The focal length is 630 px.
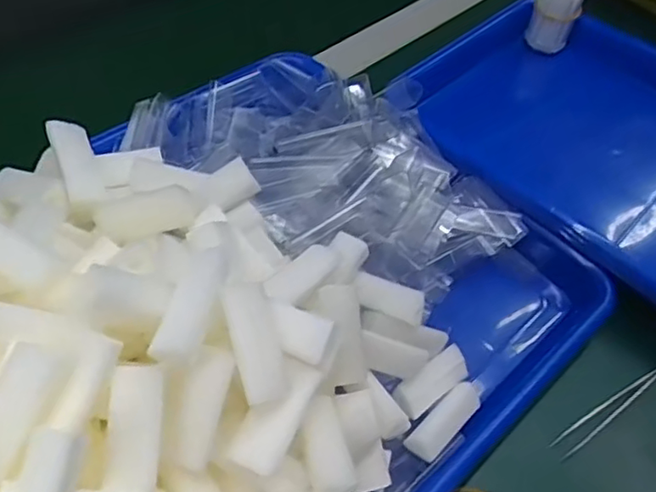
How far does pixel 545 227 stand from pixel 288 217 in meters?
0.192

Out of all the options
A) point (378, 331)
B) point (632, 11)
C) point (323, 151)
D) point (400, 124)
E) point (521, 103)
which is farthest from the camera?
point (632, 11)

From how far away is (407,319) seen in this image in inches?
12.50

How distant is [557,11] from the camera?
0.565 meters

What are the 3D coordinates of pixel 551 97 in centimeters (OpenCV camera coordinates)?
(22.8, -15.2, 63.8)

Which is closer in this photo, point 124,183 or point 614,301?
point 124,183

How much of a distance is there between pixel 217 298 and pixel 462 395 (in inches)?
6.50

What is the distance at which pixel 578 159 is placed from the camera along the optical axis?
0.655m

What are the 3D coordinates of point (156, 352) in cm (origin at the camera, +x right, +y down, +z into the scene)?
(-6.2, 3.9, 22.7)

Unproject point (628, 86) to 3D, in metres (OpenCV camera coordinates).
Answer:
(0.293, -0.155, 0.607)

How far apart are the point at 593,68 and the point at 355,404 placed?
1.584 ft

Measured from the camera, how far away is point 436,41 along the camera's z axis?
2.180ft

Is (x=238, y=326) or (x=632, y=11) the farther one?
(x=632, y=11)

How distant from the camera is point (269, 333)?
0.242 m

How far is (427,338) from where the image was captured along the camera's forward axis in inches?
13.01

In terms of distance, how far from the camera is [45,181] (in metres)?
0.308

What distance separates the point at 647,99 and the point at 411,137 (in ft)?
0.975

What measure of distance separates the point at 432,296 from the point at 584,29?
0.361m

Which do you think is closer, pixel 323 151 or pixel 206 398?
pixel 206 398

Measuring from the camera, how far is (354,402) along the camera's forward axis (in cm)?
29.7

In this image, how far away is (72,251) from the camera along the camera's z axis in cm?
28.7

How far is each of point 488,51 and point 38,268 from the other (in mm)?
514

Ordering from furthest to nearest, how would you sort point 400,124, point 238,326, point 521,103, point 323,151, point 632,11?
1. point 632,11
2. point 521,103
3. point 400,124
4. point 323,151
5. point 238,326
